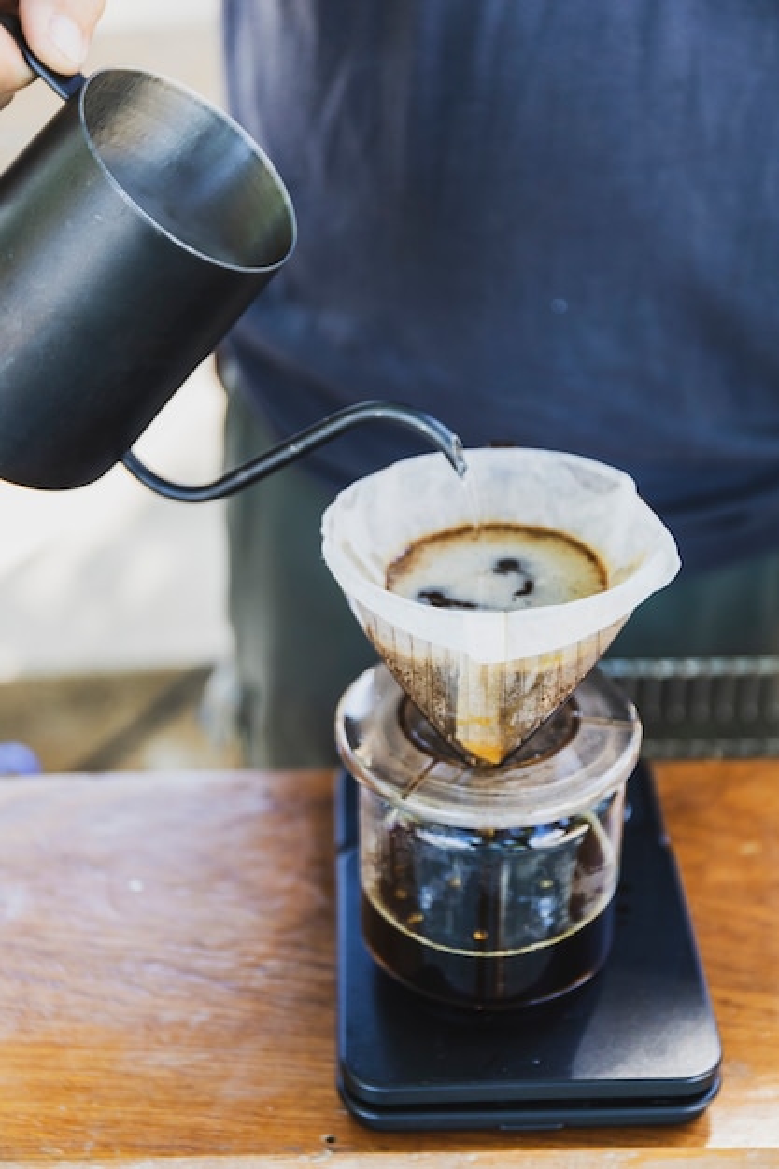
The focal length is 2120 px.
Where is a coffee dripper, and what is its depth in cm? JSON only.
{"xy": [492, 729], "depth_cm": 66.2}
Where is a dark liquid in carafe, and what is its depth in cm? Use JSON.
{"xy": [488, 968], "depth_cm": 69.5}
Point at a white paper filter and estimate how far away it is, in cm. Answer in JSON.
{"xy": [495, 647], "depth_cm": 63.0}
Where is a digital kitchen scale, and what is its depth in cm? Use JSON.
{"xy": [542, 1044], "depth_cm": 68.5}
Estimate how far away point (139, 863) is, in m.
0.784
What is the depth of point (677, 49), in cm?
83.6
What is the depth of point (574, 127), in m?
0.851
